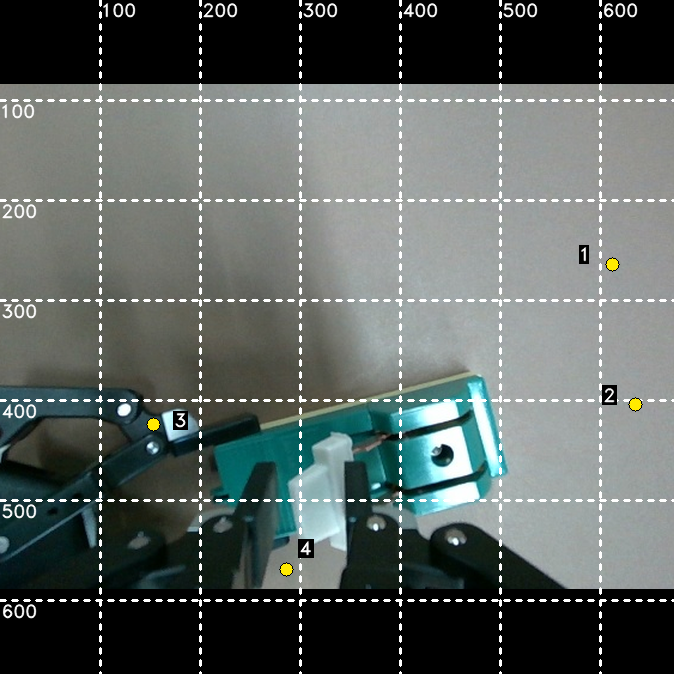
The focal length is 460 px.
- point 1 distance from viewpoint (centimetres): 22.3
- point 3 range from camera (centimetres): 18.8
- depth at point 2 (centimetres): 22.3
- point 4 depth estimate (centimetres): 22.3
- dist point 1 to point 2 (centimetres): 6.9
